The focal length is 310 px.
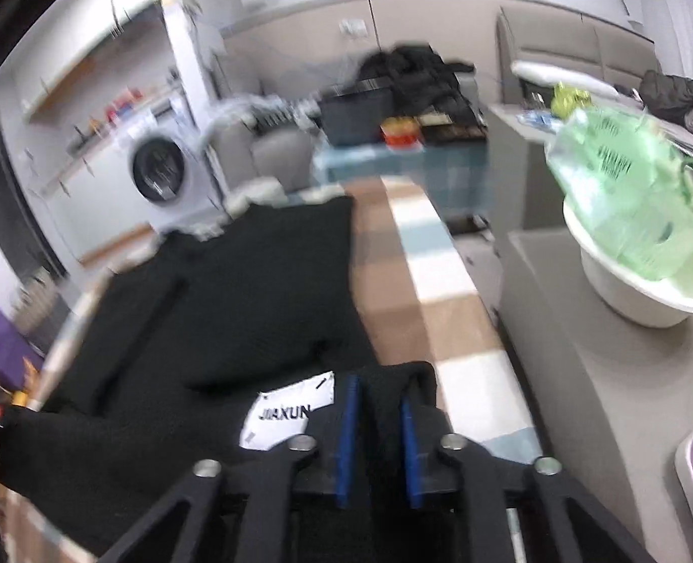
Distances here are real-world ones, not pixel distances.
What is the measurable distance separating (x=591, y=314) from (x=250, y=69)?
97.94 inches

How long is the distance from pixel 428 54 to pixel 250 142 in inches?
45.49

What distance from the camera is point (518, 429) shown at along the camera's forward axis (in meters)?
0.163

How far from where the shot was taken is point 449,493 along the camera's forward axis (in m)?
0.059

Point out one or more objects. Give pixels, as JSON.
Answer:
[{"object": "white label", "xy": [288, 412]}]

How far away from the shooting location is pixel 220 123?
1.476 metres

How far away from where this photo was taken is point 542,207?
51.5 centimetres

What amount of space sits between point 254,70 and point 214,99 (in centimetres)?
50.2

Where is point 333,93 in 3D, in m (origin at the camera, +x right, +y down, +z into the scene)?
(-0.060, -0.694, 0.988)

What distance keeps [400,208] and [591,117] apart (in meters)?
0.281

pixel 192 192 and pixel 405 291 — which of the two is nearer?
pixel 405 291

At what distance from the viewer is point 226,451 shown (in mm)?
188

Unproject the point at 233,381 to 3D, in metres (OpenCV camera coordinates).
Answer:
(-0.093, 0.079, 0.230)

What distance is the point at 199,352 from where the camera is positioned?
0.884 ft

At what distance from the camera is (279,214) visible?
17.78 inches

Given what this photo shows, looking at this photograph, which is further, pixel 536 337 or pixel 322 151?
pixel 322 151

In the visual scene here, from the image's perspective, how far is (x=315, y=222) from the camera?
394 mm

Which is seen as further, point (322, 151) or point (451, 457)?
point (322, 151)
